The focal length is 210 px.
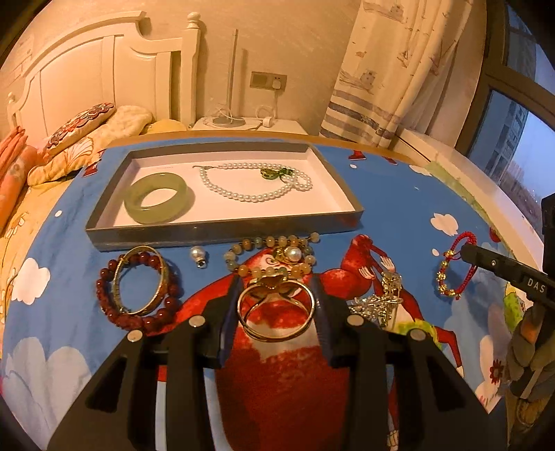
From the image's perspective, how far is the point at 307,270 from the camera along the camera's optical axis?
0.187m

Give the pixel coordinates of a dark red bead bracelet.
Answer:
(138, 317)

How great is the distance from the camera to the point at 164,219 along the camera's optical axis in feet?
0.666

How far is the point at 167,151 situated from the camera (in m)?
0.277

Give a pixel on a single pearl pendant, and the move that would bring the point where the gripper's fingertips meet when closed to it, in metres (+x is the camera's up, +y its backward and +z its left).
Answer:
(197, 255), offset (0.011, -0.047, 0.069)

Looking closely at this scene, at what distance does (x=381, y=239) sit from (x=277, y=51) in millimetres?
1014

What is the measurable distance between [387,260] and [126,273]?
26.9 cm

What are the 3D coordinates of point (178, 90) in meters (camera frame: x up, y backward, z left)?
(0.665, -0.795, 0.474)

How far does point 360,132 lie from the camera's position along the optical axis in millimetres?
766

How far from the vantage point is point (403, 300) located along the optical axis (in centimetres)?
18.0

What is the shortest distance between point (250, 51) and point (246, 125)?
39.3 cm

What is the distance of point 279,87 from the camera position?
0.905 m

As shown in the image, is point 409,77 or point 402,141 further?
point 402,141

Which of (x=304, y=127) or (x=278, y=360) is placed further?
(x=304, y=127)

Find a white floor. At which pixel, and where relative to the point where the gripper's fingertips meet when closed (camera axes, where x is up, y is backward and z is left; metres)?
[215,207], offset (0.058, -0.103, 0.069)

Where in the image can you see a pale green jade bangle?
(155, 197)

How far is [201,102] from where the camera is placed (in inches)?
35.11

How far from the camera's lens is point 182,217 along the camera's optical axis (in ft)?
0.705

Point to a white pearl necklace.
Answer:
(255, 184)

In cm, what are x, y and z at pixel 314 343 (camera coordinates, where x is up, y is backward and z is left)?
(-8.7, -14.4, -2.9)

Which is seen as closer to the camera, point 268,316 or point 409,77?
point 268,316

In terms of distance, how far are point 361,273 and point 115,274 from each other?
0.235 meters
